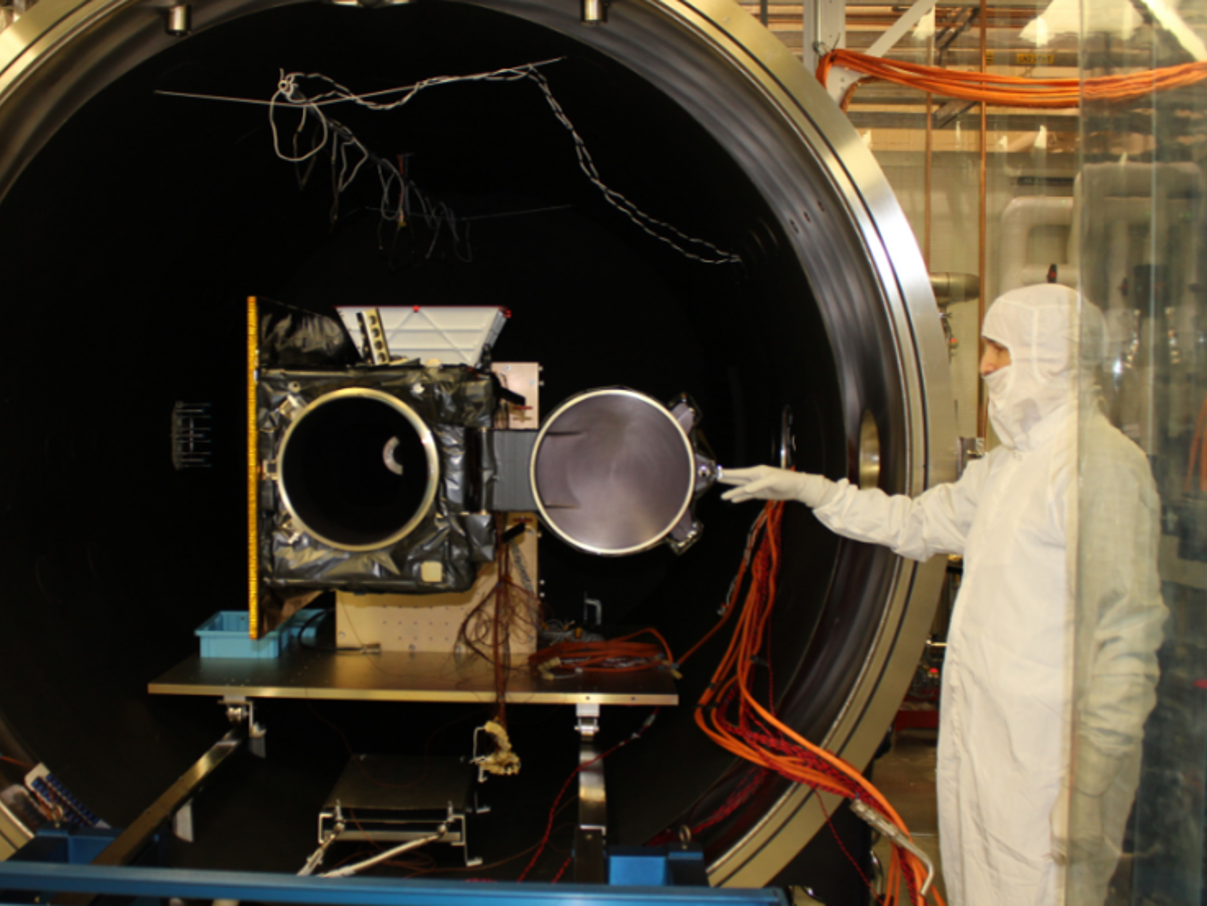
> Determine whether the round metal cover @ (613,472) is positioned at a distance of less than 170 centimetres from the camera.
No
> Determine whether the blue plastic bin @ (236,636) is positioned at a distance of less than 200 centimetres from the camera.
No
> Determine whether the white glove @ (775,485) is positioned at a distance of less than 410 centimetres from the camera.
Yes
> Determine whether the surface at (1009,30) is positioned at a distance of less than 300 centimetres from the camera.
No
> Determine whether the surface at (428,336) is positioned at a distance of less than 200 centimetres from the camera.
No
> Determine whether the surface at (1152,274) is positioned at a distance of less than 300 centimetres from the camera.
Yes
